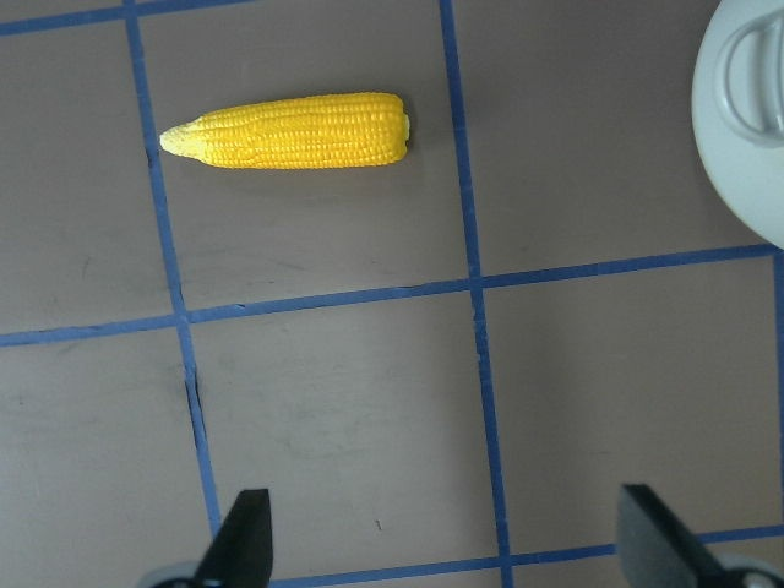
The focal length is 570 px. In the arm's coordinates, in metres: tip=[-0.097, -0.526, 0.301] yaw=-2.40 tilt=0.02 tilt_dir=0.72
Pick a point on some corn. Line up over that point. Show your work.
Corn: pixel (288, 131)
Where the gripper would land: (420, 328)
Error right in the picture ≈ -0.094 m
Error up in the picture ≈ 0.148 m
Picture right, in the arm's axes = (cos(yaw), sin(yaw)) = (cos(-2.40), sin(-2.40)) = (-0.737, -0.675)
Picture up, in the arm's axes = (-sin(yaw), cos(yaw)) = (0.675, -0.737)
Move = error right × picture right + error up × picture up = -0.094 × (-0.737, -0.675) + 0.148 × (0.675, -0.737) = (0.169, -0.046) m
New position = tip + move = (-0.097, -0.526) + (0.169, -0.046) = (0.072, -0.572) m
Length of the move = √(0.169² + (-0.046)²) = 0.175 m
Lined up to begin with (within 0.02 m)? 0.175 ≥ 0.02, so no
